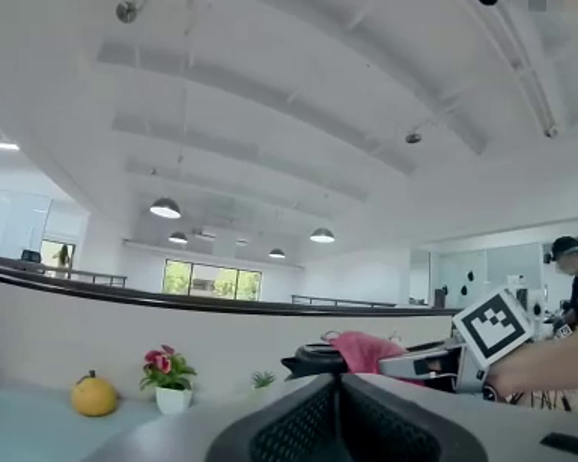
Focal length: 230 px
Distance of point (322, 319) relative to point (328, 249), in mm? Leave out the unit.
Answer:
5348
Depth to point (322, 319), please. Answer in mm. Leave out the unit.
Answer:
668
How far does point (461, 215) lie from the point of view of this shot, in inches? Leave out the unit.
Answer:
124.9
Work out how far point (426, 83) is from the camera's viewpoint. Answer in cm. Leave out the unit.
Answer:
226.8
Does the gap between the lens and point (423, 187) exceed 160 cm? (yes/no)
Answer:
Yes
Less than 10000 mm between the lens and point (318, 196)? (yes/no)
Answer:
Yes
